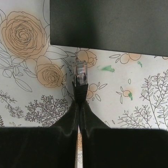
[request] The dark box seen at x=120, y=24 — depth? (in mm) Number only.
[reply] 89
[request] How far away does the plug seen at x=80, y=75 sit from the point where this was shot? (in mm) Number only.
[reply] 115
[request] What's the depth to point x=142, y=114? (in mm) Number only.
[reply] 161
[request] Tell me the distance from the viewpoint to point x=164, y=106. (in mm) Number only.
[reply] 156
[request] From where the camera stands, is point x=145, y=101 or point x=161, y=28 closer?
[reply] point x=161, y=28
[request] Which is at a greater distance from the camera, point x=62, y=15 or point x=128, y=125?
[reply] point x=128, y=125
[request] I want to know how far point x=130, y=50 is from the camera. (in mm) Number only.
[reply] 98
[request] What's the as-the-crow-flies distance from point x=145, y=101 to the plug seen at x=80, y=75? (in mm) Number only.
[reply] 84
